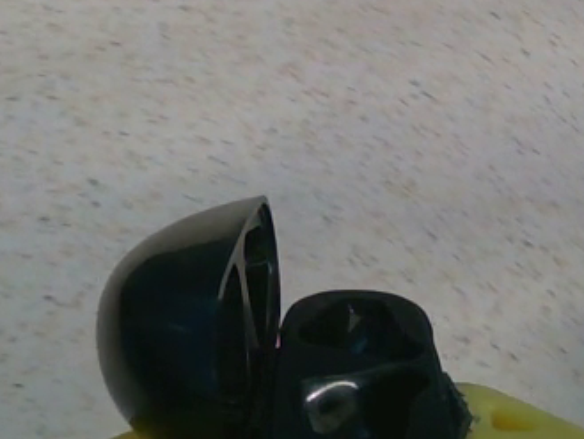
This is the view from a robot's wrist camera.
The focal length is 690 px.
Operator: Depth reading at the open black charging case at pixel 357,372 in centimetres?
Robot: 7.9 centimetres, roughly.
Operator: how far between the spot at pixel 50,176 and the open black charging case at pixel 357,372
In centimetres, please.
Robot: About 27.4 centimetres.
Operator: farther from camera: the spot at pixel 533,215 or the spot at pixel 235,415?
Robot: Looks like the spot at pixel 533,215.
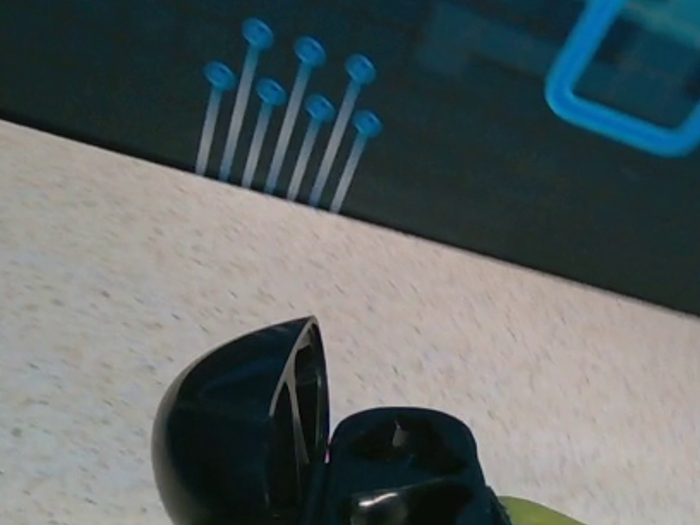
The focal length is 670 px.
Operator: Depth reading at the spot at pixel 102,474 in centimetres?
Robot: 34.5 centimetres, roughly.
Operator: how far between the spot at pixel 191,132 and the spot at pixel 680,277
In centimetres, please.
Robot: About 44.1 centimetres.
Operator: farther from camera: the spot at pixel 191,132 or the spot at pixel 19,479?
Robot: Looks like the spot at pixel 191,132.
